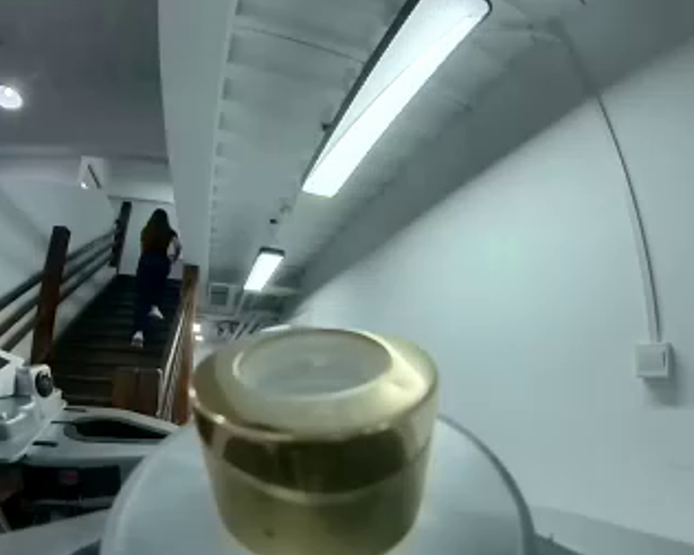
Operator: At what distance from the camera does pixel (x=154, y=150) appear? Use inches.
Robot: ~195.4 inches
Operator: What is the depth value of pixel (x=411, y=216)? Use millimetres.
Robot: ~1916 millimetres
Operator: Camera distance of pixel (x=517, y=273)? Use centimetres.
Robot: ~117.6 centimetres
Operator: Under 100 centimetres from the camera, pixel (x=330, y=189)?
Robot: No
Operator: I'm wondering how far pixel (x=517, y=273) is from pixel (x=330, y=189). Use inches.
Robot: ~37.3 inches
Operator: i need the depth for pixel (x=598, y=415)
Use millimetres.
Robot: ~776 millimetres
